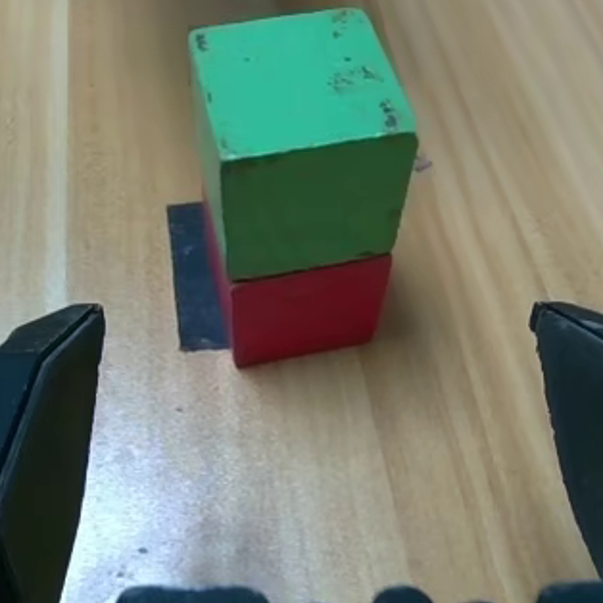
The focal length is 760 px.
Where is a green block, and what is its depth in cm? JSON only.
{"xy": [302, 110], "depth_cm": 15.1}
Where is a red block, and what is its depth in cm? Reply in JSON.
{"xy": [323, 310], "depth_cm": 19.2}
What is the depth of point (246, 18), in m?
0.291
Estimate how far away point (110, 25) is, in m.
0.289
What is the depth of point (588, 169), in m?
0.245
